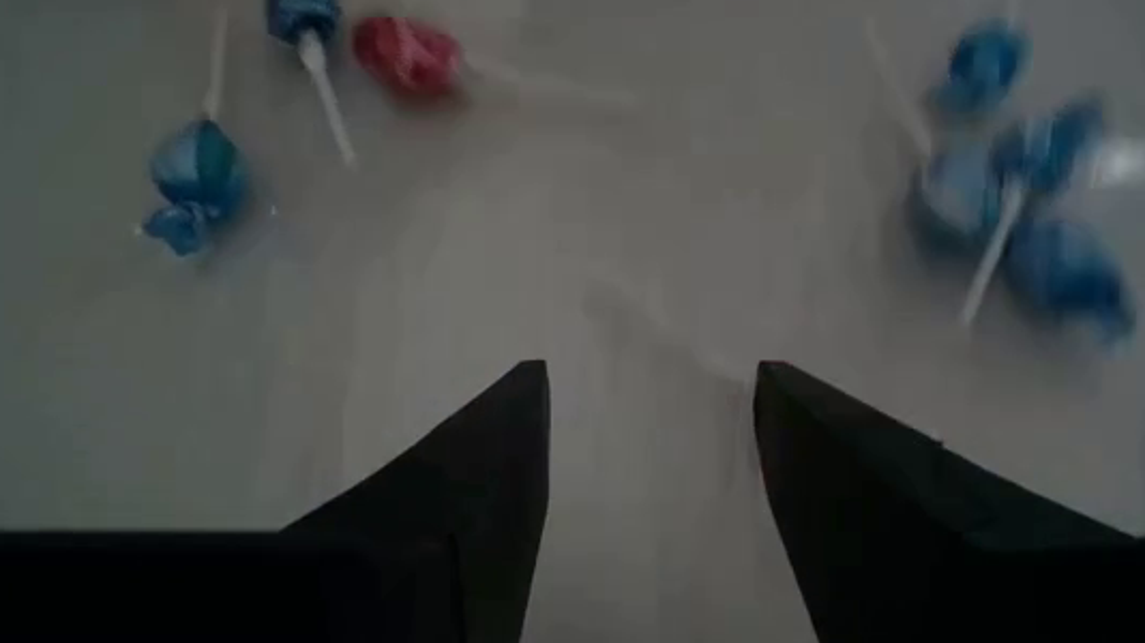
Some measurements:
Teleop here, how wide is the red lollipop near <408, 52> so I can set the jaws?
0.8 in
